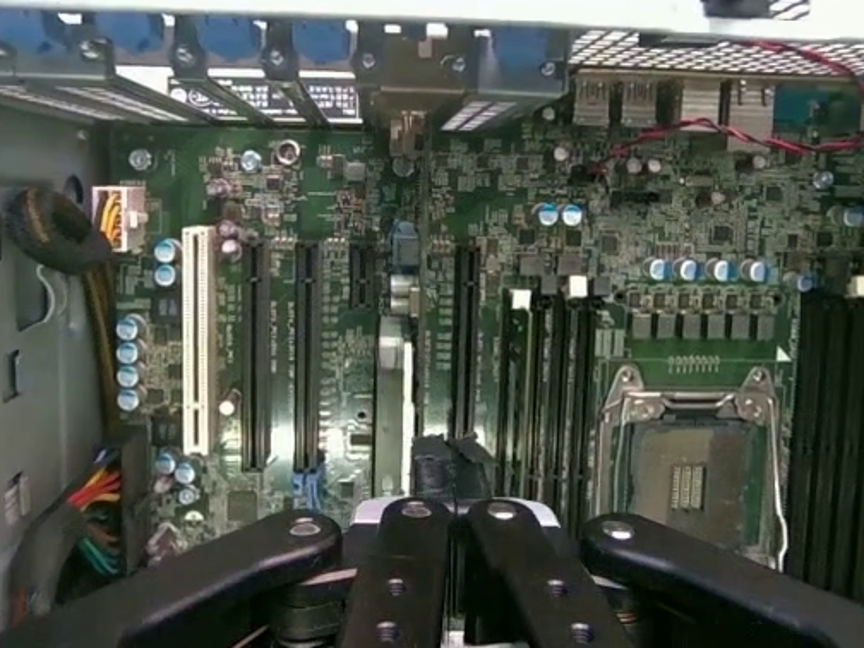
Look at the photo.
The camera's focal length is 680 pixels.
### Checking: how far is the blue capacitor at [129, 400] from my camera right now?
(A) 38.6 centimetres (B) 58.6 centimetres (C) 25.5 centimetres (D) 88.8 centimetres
(C)

